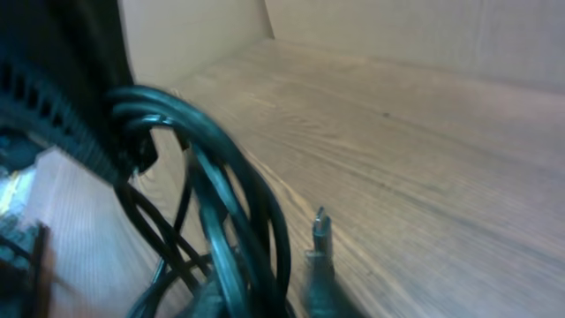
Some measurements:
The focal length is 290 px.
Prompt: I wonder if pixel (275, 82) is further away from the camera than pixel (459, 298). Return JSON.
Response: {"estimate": true}

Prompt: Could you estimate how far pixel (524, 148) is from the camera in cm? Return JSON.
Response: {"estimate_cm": 34.6}

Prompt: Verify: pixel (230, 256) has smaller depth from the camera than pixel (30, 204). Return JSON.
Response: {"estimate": true}

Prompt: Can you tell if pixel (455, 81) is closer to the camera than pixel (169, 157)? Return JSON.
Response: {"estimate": true}

